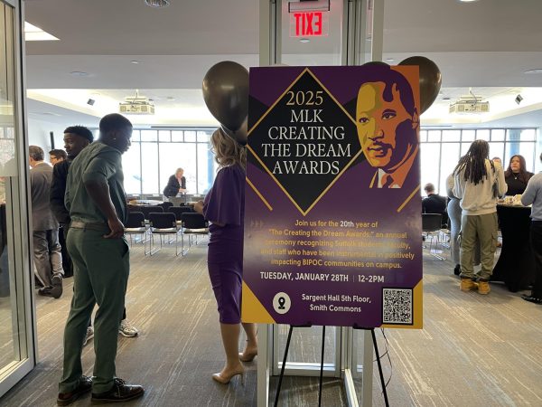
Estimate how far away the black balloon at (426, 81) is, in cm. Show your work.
Endpoints: (407, 57), (429, 107)
Physical size: about 24.4 cm
Size in pixels = sqrt((429 - 407)^2 + (107 - 57)^2) = 55 px
Focal length: about 380 px
Distance from the camera = focal length * physical size / size in pixels = 380 * 24.4 / 55 = 168.6 cm
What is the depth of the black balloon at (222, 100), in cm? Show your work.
Endpoints: (227, 60), (227, 131)
Physical size: about 32.0 cm
Size in pixels = 131 - 60 = 71 px
Distance from the camera = focal length * physical size / size in pixels = 380 * 32.0 / 71 = 171.3 cm
